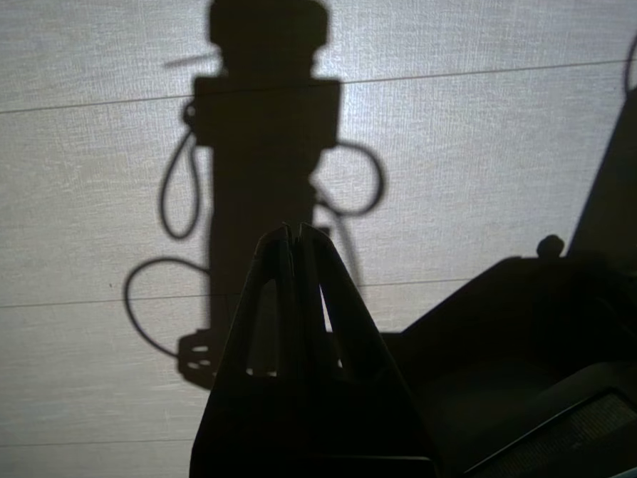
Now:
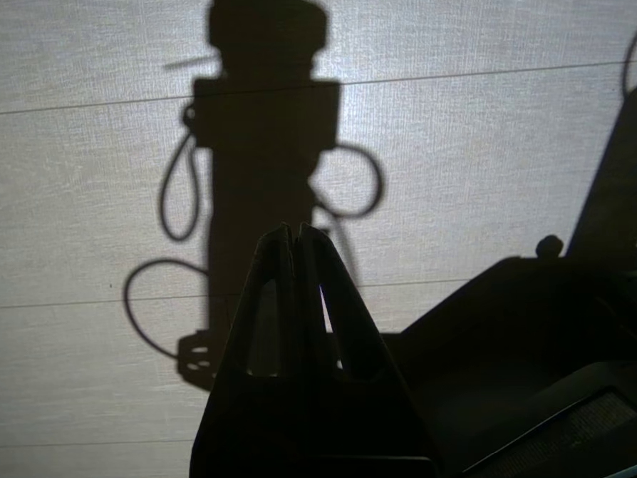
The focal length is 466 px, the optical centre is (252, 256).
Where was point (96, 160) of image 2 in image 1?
[95, 159]
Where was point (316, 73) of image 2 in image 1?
[316, 72]
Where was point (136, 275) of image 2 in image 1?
[136, 274]
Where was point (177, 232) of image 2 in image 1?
[178, 231]
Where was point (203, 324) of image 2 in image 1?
[203, 324]
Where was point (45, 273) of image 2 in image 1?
[44, 273]
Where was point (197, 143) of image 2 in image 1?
[197, 142]
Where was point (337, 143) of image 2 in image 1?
[338, 142]
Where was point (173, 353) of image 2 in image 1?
[174, 352]
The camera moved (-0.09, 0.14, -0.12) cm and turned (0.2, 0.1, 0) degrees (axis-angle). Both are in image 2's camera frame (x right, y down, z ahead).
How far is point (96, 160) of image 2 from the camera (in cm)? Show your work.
Same point in image 1: (95, 159)
Lens distortion: small
Without the rotation = (95, 159) rotated by (-0.2, -0.1, 0) degrees = (94, 161)
Parallax in x = 94 - 96 = -2 px, too small to triangulate
Depth ≈ 43.2 cm
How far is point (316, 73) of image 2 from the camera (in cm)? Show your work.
Same point in image 1: (316, 72)
Lens distortion: small
Without the rotation = (316, 72) rotated by (-0.2, -0.1, 0) degrees = (315, 74)
Parallax in x = 315 - 316 = -1 px, too small to triangulate
Depth ≈ 39.9 cm
